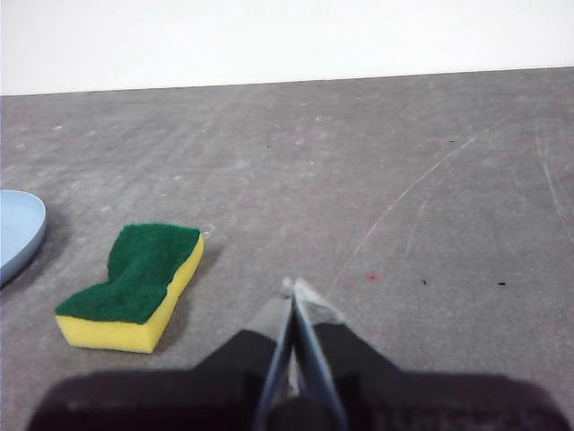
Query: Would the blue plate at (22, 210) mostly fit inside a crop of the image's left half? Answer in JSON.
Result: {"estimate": "yes"}
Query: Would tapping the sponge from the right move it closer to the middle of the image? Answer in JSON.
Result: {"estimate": "no"}
